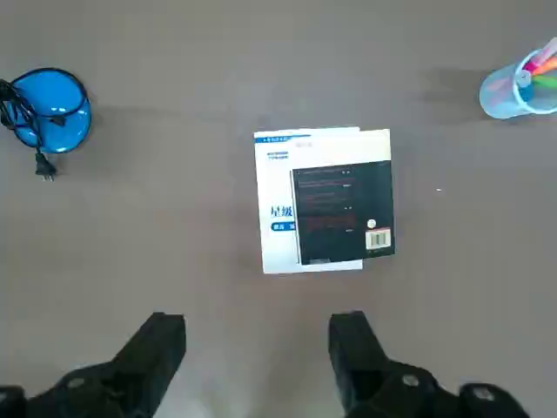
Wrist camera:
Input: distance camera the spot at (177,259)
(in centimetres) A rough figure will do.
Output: 63 cm
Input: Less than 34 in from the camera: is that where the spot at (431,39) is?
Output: Yes
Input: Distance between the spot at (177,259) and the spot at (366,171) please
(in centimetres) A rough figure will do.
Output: 37 cm
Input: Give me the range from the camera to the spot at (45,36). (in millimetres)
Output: 562 mm
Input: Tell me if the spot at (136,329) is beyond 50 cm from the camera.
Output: Yes
